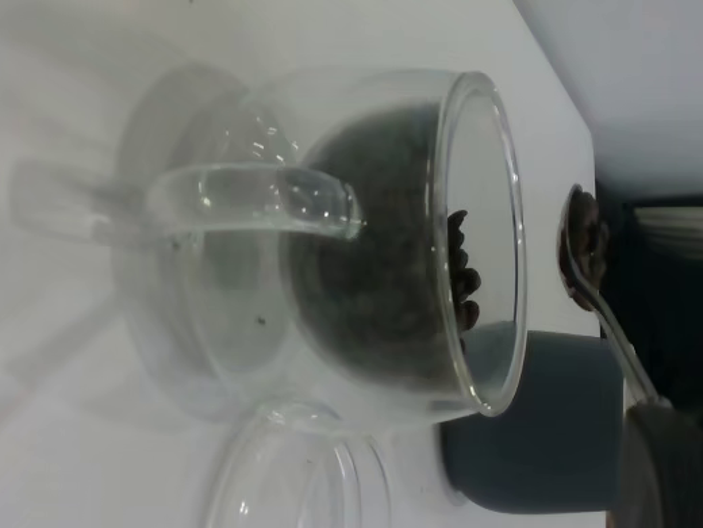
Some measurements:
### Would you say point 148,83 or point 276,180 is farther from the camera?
point 148,83

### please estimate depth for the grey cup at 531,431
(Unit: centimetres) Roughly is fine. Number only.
38

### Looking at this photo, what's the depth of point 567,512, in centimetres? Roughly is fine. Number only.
39

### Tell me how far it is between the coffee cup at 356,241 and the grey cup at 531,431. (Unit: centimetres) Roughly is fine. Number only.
22

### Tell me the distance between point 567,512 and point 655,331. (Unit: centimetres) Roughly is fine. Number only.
89

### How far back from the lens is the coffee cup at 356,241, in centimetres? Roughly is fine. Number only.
19

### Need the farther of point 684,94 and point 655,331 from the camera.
point 655,331

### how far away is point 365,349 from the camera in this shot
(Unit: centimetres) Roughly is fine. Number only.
20

